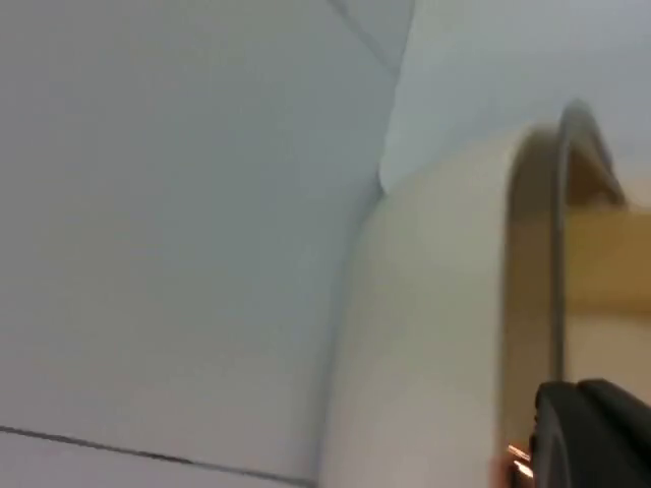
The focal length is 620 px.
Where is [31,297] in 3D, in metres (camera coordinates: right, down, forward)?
(-0.162, 0.023, 0.341)

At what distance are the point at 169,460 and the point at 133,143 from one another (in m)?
0.21

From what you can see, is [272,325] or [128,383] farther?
[272,325]

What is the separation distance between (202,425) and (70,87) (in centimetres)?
23.7

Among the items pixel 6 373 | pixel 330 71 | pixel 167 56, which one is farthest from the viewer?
pixel 330 71

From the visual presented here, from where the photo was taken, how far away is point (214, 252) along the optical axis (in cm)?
44.3

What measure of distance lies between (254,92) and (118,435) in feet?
0.85

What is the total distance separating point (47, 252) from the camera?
0.35m

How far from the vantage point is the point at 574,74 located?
0.52m

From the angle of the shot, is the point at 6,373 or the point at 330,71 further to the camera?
the point at 330,71

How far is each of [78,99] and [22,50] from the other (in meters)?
0.04

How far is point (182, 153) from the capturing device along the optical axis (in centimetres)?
42.0

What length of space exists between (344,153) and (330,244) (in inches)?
3.34

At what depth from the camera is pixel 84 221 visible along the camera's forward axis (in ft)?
1.20

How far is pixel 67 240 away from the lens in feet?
1.17

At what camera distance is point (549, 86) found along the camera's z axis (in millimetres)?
534

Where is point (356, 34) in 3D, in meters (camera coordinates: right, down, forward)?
(0.025, -0.203, 0.574)

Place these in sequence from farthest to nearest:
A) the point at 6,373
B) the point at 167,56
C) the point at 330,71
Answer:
the point at 330,71 > the point at 167,56 > the point at 6,373

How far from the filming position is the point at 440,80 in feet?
2.01

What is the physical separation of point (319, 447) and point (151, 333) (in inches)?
8.28

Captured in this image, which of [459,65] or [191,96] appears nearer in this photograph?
[191,96]

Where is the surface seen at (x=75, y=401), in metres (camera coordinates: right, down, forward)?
(-0.146, 0.084, 0.363)

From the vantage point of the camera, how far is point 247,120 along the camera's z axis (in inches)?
18.37
